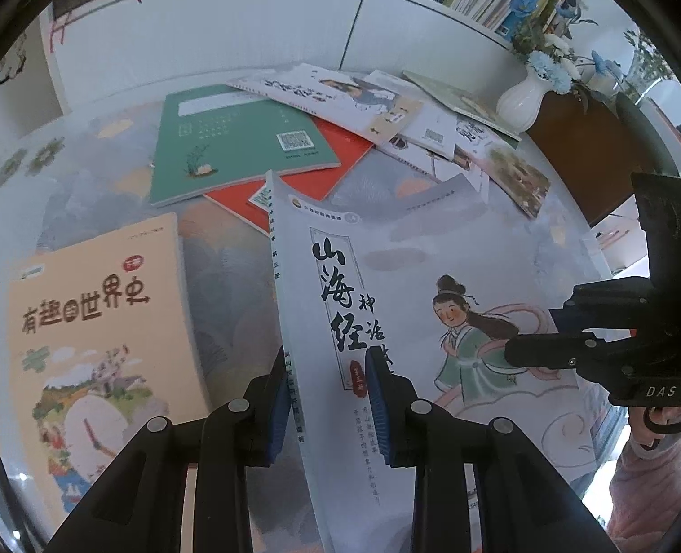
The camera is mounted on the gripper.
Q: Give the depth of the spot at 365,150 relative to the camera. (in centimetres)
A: 25.7 centimetres.
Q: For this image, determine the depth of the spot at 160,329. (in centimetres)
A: 13.7 centimetres.
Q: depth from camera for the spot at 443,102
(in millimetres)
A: 364 millimetres.
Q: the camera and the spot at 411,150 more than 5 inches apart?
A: Yep.
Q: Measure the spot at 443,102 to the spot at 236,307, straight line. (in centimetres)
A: 43.3 centimetres.
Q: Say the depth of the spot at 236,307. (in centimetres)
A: 16.9 centimetres.
